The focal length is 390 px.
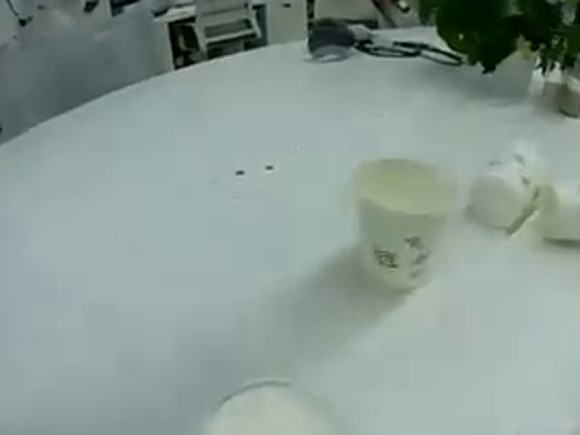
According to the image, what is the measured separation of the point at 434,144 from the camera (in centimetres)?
49.5

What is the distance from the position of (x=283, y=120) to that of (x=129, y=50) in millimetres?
536

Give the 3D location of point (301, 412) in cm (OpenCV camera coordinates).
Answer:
(0.3, 7.5, 13.7)

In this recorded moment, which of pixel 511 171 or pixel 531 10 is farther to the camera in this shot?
pixel 531 10

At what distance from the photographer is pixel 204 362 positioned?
252mm

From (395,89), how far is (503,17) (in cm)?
25.0

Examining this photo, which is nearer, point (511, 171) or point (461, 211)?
point (511, 171)

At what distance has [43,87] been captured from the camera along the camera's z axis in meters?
0.725

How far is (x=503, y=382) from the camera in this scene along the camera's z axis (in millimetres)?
215

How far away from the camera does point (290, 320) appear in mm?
277

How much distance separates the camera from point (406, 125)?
0.542 meters

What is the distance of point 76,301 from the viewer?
0.308 meters

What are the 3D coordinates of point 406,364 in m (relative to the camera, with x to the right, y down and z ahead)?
(0.078, 0.097, 0.238)

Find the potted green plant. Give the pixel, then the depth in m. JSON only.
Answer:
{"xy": [498, 8], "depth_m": 0.539}

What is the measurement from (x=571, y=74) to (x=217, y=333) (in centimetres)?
79.4

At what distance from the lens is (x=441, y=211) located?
238 mm

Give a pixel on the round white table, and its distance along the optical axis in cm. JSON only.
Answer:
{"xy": [101, 254], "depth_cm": 35.8}

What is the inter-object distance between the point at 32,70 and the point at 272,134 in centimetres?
63.6

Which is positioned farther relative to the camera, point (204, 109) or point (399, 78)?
point (399, 78)
